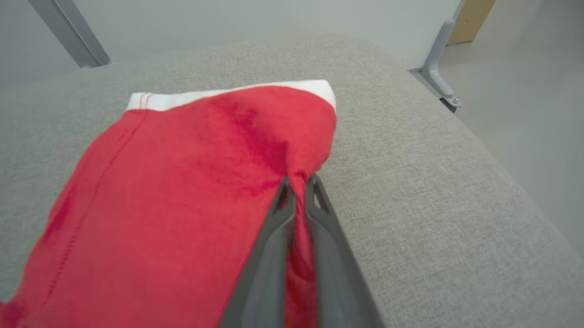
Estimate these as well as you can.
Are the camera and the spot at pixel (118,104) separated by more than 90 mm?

Yes.

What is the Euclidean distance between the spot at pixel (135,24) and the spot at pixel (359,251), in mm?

Approx. 641 mm.

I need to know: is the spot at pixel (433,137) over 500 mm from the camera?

No.

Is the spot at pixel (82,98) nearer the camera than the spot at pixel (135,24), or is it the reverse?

The spot at pixel (82,98).

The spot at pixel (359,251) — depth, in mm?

Approx. 143 mm.

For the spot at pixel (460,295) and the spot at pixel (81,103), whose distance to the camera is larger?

The spot at pixel (81,103).

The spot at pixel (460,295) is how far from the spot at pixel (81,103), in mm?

Approx. 351 mm.

